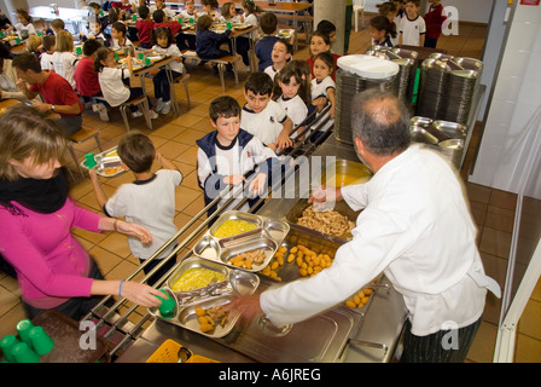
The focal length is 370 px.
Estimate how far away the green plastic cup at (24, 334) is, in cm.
135.0
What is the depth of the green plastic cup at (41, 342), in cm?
135.5
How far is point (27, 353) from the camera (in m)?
1.281
